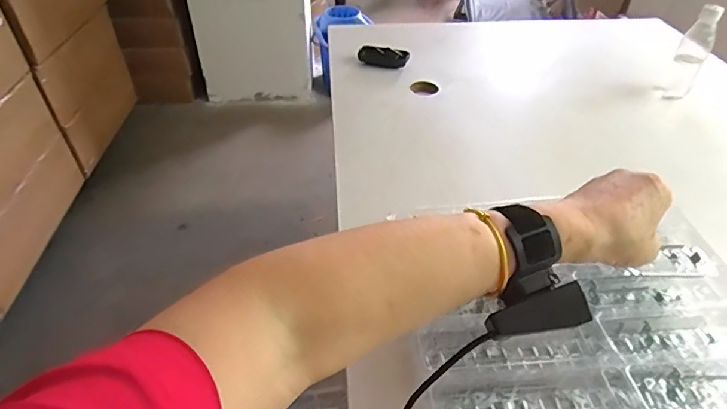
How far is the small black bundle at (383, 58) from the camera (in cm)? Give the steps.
Edge pixels: (357, 54), (408, 60)
True size ~ 11.5 cm
Apparent size = sqrt((408 - 357)**2 + (60 - 54)**2) = 51 px
Focal length ~ 470 px
Depth = focal length * true size / apparent size = 470 * 11.5 / 51 = 106.0 cm
